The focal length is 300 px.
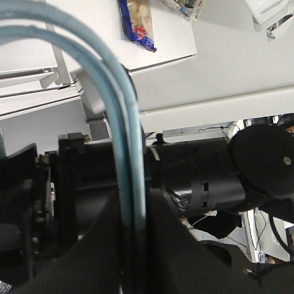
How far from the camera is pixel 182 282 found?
0.202ft

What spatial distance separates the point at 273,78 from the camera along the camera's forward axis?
124.1 centimetres

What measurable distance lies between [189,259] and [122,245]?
0.67 inches

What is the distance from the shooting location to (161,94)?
4.677ft

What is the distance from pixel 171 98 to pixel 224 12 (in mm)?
426

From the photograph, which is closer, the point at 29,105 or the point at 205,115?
the point at 29,105

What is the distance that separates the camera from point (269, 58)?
1.215m

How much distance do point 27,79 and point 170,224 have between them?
360 millimetres

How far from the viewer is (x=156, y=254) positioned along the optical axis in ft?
0.240

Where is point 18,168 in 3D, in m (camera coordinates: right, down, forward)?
(-0.100, 0.017, 0.231)

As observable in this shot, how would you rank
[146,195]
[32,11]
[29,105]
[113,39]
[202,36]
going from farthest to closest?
[202,36] → [29,105] → [113,39] → [146,195] → [32,11]

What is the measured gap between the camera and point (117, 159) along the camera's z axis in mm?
97

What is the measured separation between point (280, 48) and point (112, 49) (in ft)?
2.825

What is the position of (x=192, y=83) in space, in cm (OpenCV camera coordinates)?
(20.7, -28.7, 135.7)

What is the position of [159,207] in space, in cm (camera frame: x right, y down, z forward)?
(0.4, 1.9, 9.7)

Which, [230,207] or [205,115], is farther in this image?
[205,115]

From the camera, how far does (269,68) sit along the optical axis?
4.040 feet

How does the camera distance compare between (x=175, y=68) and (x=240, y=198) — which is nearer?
(x=240, y=198)

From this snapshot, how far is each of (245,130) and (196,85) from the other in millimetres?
1141

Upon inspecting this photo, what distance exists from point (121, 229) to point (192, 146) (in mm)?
165

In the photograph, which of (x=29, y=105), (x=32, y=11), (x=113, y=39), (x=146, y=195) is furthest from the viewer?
(x=29, y=105)

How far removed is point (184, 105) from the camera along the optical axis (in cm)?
141.3

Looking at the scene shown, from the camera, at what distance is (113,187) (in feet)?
0.677
